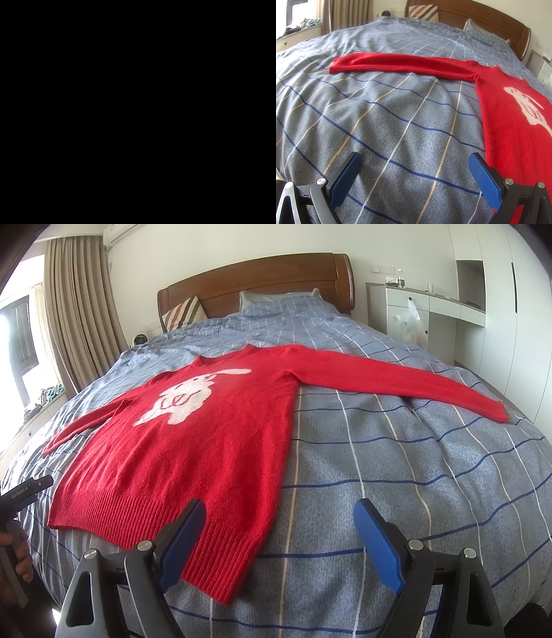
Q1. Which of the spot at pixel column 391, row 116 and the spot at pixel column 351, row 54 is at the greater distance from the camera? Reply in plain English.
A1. The spot at pixel column 351, row 54, by depth.

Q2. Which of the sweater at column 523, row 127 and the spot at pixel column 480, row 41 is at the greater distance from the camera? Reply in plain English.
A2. The spot at pixel column 480, row 41, by depth.

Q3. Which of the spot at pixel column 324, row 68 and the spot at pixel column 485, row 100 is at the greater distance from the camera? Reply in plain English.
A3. The spot at pixel column 324, row 68, by depth.

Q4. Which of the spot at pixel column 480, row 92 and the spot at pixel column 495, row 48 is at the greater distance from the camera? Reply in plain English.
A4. The spot at pixel column 495, row 48, by depth.

